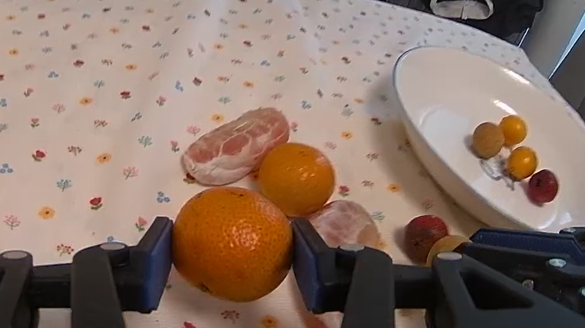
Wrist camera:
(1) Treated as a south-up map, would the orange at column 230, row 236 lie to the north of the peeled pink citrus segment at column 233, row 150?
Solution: yes
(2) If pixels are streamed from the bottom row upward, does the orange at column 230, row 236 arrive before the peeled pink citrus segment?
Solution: yes
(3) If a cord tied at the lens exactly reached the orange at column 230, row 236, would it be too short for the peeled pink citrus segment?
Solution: yes
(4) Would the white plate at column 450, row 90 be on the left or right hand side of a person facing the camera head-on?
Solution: left
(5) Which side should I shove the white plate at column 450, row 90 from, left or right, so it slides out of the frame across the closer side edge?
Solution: left
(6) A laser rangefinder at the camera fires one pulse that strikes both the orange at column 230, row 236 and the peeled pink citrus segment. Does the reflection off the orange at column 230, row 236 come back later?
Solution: no
